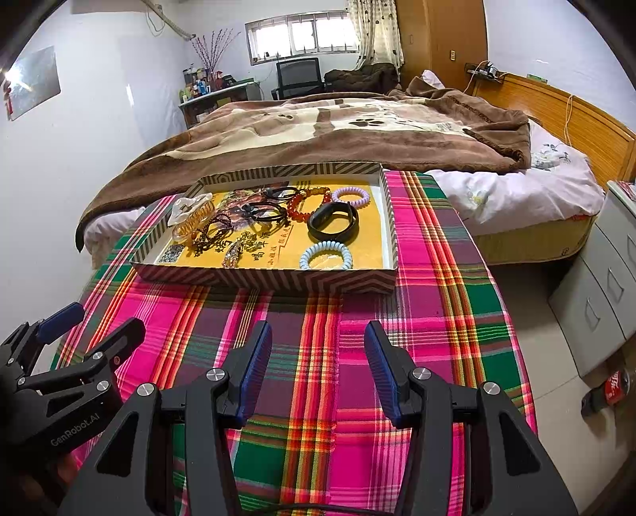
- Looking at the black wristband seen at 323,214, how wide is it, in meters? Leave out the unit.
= 0.060
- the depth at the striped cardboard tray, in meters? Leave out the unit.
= 0.228
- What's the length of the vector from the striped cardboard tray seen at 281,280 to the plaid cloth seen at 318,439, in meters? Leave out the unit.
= 0.144
